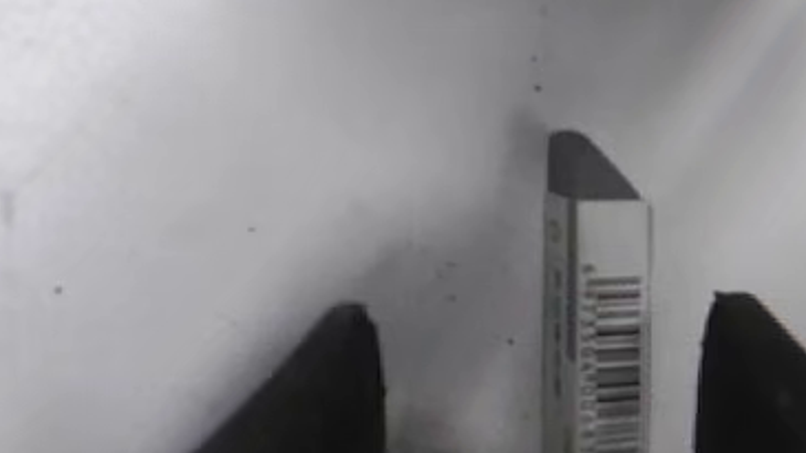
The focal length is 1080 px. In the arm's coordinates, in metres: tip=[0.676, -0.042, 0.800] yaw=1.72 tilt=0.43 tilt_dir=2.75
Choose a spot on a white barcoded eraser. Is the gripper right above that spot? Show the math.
White barcoded eraser: at (599, 356)
Where the gripper would land: (493, 331)
Gap right in the image: about 0.011 m
Gap up in the image: about -0.002 m
Image right, in the arm's axes = (cos(yaw), sin(yaw)) = (cos(1.72), sin(1.72)) = (-0.149, 0.989)
Image up, in the arm's axes = (-sin(yaw), cos(yaw)) = (-0.989, -0.149)
Move = gap right * image right + gap up * image up = 0.011 * (-0.149, 0.989) + (-0.002) * (-0.989, -0.149) = (0.000, 0.011) m
Target = tip + move = (0.676, -0.042) + (0.000, 0.011) = (0.676, -0.031) m
Distance to move = sqrt(0.000^2 + 0.011^2) = 0.011 m
Lined up (within 0.02 m)? 0.011 < 0.02, so yes
